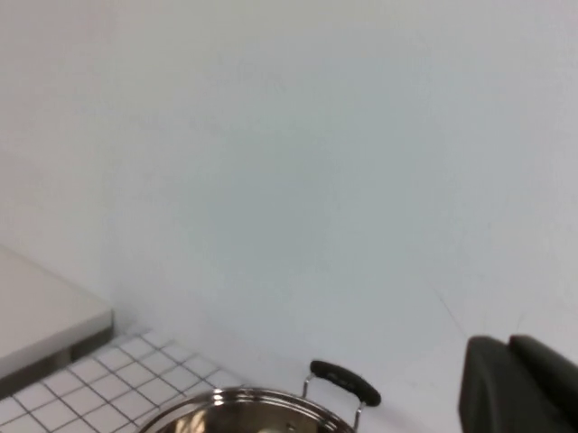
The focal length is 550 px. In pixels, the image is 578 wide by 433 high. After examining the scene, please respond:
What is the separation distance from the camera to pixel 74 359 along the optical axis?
0.863m

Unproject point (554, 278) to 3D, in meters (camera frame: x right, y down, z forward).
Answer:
(0.244, 0.045, 0.506)

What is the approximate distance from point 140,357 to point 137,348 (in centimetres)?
2.2

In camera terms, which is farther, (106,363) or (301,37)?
(106,363)

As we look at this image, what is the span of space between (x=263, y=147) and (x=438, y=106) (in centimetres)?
21.8

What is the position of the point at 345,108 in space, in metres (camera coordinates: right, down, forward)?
(0.062, -0.128, 0.583)

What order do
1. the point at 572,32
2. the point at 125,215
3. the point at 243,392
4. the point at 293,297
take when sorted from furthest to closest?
the point at 125,215 → the point at 293,297 → the point at 243,392 → the point at 572,32

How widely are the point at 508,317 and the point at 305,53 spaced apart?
1.124ft

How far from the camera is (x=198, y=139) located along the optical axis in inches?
28.10

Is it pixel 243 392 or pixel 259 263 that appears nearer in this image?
pixel 243 392

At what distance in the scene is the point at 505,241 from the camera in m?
0.522

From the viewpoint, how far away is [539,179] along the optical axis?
0.492 meters

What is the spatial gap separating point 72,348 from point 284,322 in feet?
1.184

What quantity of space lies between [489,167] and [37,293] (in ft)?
2.387

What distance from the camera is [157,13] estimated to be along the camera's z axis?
0.697 meters

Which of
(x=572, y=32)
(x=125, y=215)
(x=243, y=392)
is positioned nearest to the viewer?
(x=572, y=32)

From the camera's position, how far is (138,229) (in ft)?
2.718

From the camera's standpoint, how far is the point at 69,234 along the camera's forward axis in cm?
92.6

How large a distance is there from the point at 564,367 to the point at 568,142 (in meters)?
0.429

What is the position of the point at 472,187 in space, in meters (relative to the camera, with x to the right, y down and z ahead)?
(0.178, -0.040, 0.527)

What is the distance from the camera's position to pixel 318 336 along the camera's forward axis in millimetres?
681

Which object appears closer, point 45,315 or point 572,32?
point 572,32

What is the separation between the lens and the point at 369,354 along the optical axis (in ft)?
2.110
